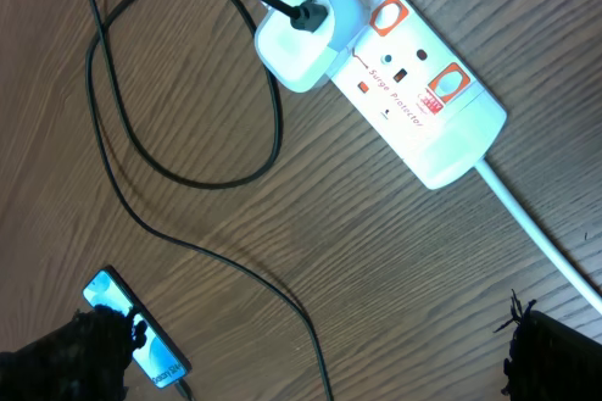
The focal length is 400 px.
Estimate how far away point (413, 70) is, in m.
0.238
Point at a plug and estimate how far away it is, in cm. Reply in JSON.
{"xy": [313, 14], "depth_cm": 20.4}
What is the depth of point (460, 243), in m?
0.288
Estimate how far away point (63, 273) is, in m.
0.510
